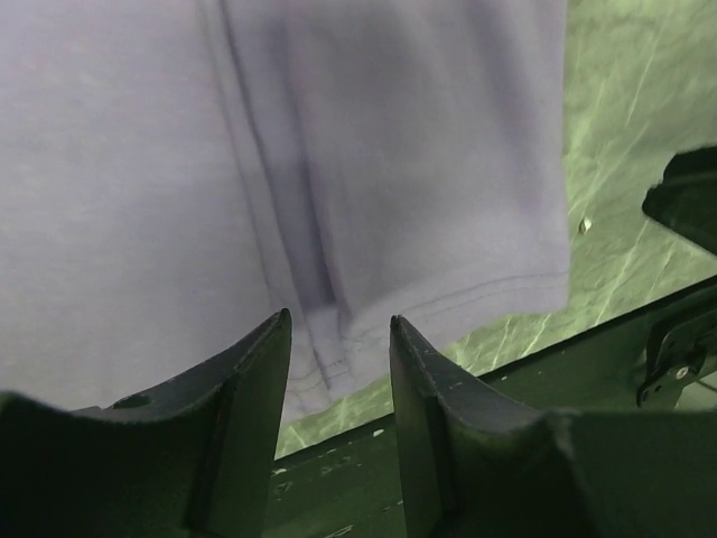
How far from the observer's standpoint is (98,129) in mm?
123

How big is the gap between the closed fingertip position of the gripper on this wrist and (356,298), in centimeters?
3.0

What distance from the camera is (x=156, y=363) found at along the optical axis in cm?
16.5

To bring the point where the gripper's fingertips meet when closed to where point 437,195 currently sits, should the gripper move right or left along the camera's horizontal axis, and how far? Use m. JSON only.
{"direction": "right", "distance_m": 0.039}

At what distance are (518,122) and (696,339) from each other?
234mm

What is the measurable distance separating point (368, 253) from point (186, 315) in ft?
0.240

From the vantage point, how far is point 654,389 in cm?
30.8

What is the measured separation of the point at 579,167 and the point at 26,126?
211 millimetres

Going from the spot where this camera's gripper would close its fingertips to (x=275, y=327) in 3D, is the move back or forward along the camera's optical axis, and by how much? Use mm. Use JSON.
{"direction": "back", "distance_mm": 22}

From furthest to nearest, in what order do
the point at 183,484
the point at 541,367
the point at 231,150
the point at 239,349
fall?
the point at 541,367, the point at 231,150, the point at 239,349, the point at 183,484

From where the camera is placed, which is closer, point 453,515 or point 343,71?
point 453,515

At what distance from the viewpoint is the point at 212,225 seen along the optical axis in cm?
14.8

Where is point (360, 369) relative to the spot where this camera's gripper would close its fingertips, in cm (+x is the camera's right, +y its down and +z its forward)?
(0.7, 2.6, 5.0)

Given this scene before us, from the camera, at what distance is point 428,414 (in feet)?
0.237

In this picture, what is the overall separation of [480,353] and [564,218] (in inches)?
3.18

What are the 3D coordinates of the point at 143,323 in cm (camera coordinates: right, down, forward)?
(-7.6, 1.8, 15.6)

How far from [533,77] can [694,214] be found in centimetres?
7.7

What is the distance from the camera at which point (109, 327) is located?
0.151 m

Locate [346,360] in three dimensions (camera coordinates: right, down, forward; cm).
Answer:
(-0.5, 3.9, 19.6)

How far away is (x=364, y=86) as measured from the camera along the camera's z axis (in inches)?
5.84

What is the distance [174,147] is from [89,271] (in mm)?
49

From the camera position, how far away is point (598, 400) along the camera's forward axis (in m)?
0.298

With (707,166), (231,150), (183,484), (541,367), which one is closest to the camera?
(183,484)

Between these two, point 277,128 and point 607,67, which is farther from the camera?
point 607,67

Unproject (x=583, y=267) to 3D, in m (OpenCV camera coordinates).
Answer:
(0.122, -0.002, 0.235)

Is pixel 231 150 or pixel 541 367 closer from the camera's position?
pixel 231 150

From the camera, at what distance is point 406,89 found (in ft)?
0.506
